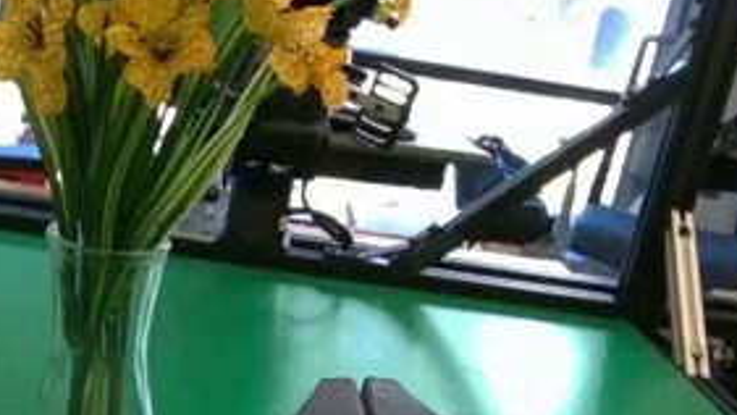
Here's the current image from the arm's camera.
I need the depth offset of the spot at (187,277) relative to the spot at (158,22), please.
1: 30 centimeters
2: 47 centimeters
2
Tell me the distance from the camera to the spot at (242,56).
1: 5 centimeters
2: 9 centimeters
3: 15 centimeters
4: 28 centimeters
4
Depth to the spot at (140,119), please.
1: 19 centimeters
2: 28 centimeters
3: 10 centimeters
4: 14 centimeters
2
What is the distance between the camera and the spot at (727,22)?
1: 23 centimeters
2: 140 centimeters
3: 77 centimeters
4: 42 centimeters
3
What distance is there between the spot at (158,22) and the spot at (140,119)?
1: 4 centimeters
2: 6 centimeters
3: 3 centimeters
1
